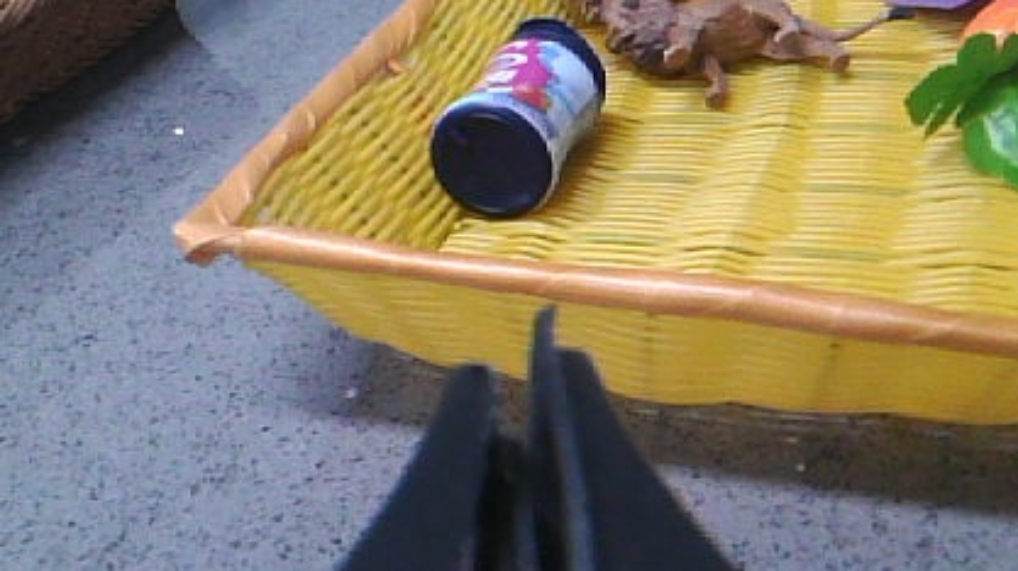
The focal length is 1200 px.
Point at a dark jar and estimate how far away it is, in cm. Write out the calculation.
Pixel: (518, 118)
Edge pixels: (477, 80), (567, 162)
Size in pixels = sqrt((567 - 477)^2 + (162 - 80)^2) = 122 px
Actual size ≈ 4.4 cm
Depth = focal length * actual size / size in pixels = 1200 * 4.4 / 122 = 43.3 cm
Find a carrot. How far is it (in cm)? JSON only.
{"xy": [1007, 30], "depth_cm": 44.7}
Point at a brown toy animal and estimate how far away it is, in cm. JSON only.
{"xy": [718, 30], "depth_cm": 51.4}
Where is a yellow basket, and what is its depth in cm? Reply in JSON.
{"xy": [753, 298], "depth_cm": 28.8}
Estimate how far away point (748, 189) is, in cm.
44.6
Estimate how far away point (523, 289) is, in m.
0.305
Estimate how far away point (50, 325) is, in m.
0.423
